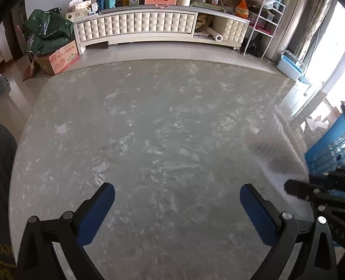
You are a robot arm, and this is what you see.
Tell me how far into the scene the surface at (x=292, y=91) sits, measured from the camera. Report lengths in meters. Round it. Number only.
0.32
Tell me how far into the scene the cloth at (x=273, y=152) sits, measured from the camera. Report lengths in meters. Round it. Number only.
0.20
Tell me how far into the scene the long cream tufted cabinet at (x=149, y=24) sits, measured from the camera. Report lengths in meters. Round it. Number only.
1.00
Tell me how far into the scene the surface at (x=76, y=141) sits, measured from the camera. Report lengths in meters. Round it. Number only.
0.18
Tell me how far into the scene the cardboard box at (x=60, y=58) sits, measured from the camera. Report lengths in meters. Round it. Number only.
0.82
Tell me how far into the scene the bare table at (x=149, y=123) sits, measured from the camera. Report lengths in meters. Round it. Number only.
0.20
